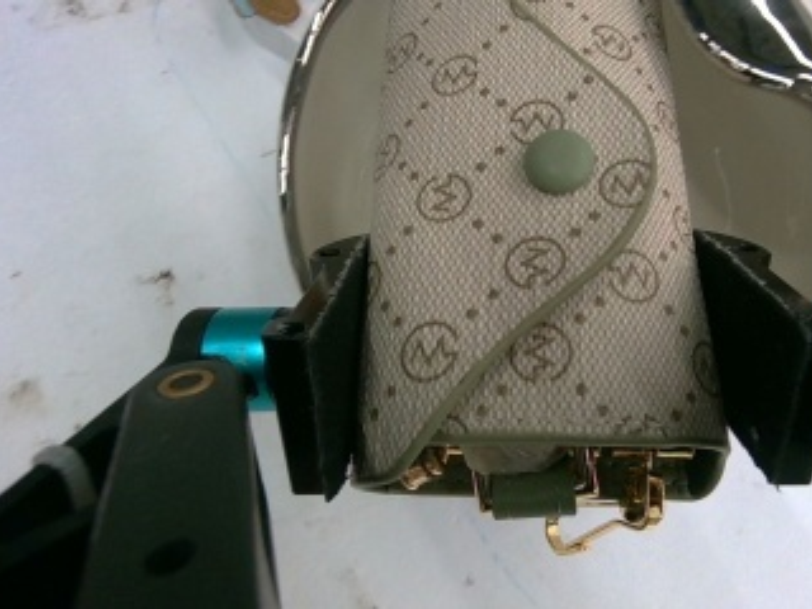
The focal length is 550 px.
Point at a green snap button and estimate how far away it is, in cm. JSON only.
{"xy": [559, 156], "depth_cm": 9.4}
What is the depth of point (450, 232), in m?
0.095
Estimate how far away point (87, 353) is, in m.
0.172
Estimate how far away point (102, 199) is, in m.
0.188
